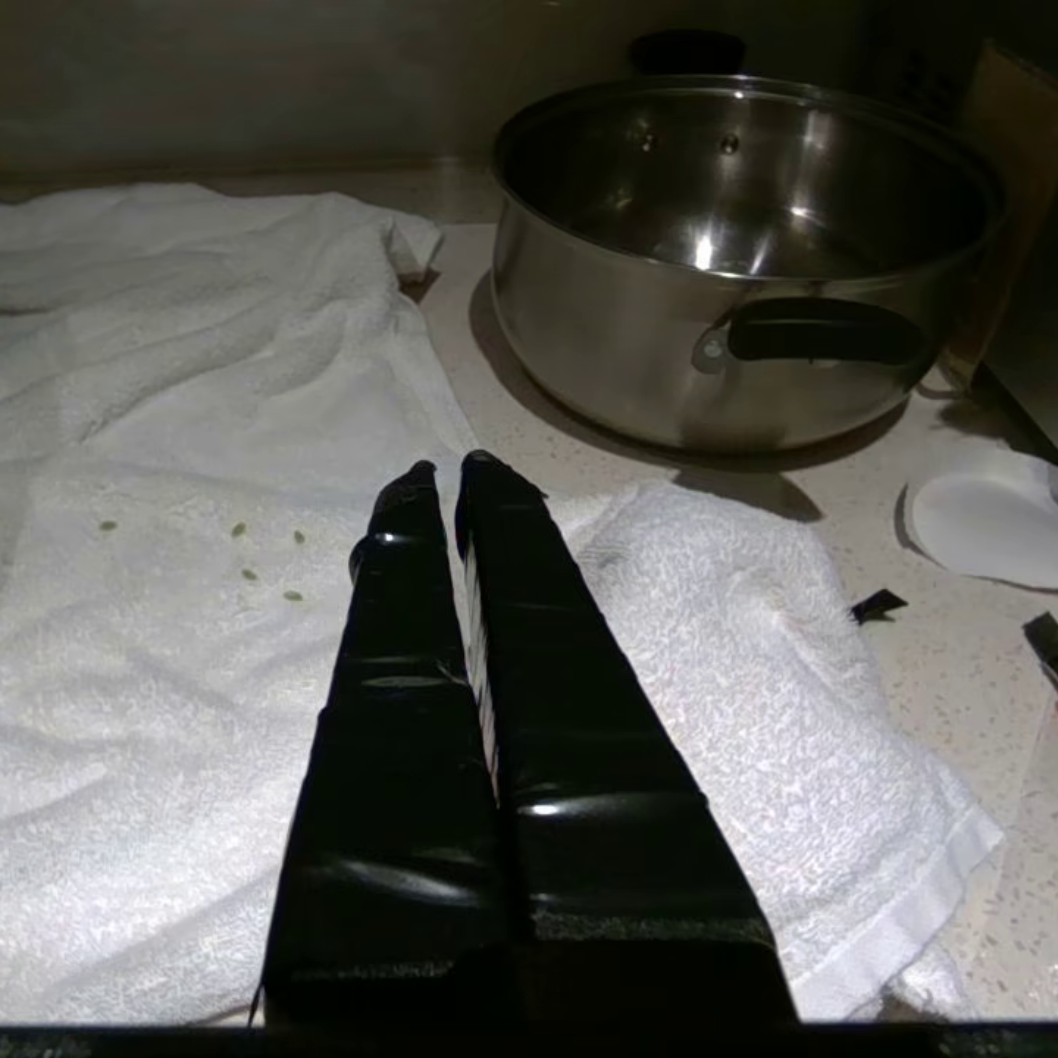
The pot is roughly 22 centimetres across.
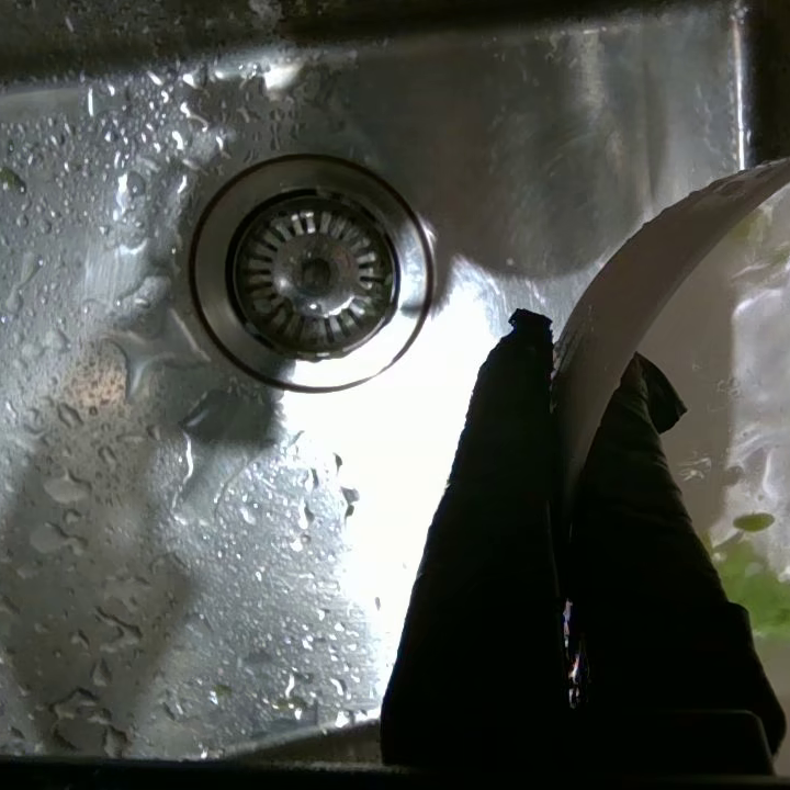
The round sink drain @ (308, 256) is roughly 12 centimetres across.
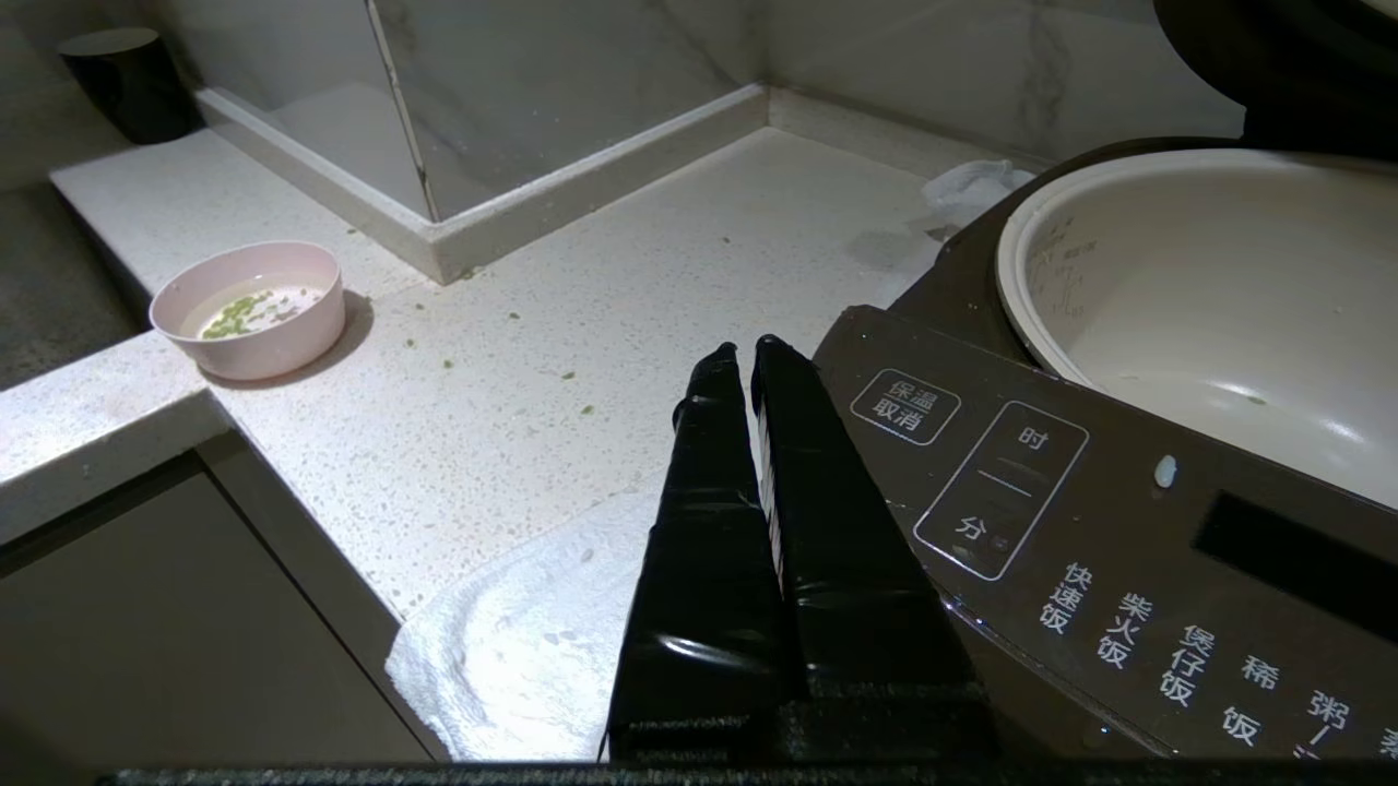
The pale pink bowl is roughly 13 centimetres across.
